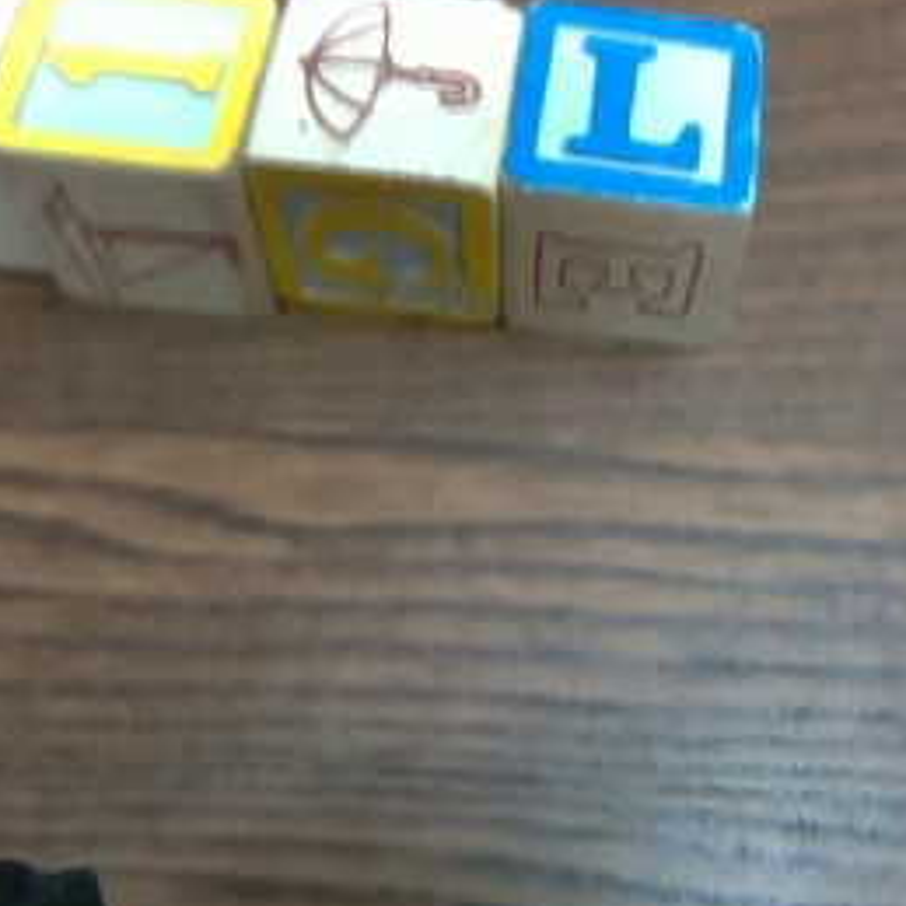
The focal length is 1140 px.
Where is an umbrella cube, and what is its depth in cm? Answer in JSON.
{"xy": [379, 117], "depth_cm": 13.3}
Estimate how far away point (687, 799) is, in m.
0.133
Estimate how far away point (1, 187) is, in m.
0.137
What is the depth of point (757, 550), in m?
0.147
